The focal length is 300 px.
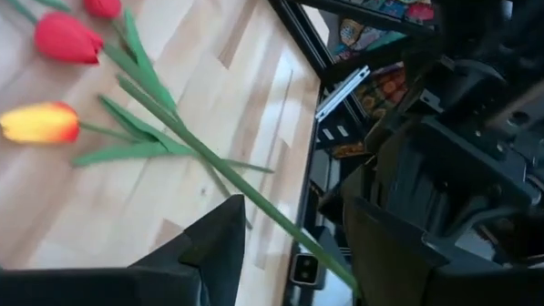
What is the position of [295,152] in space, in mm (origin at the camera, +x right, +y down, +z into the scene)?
(43, -1, 537)

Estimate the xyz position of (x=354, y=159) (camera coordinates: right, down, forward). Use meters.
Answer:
(0.706, 0.060, 2.552)

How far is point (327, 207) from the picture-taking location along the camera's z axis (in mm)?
216

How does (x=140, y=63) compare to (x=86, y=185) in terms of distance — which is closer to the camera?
(x=86, y=185)

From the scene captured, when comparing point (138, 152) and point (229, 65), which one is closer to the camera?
point (138, 152)

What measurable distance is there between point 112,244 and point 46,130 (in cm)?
11.0

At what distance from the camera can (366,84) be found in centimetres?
276.0

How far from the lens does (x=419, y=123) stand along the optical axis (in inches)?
4.87

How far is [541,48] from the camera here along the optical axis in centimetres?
11.4

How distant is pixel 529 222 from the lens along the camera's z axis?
0.518ft

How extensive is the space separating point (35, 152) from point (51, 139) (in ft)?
0.075

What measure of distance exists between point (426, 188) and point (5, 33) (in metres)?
0.303

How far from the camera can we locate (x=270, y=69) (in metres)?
0.514

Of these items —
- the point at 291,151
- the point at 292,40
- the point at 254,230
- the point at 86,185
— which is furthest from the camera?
the point at 292,40

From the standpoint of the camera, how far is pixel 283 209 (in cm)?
47.5

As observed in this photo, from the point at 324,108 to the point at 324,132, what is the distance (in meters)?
0.188

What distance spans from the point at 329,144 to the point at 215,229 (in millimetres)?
801

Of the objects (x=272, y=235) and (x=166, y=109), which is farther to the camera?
(x=272, y=235)

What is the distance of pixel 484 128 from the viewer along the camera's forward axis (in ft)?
0.405

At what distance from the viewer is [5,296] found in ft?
0.115

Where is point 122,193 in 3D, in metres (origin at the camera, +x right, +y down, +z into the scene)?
(-0.138, 0.038, 0.269)

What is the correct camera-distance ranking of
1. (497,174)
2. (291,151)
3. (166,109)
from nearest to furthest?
(497,174), (166,109), (291,151)

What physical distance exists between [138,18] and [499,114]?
0.335 m
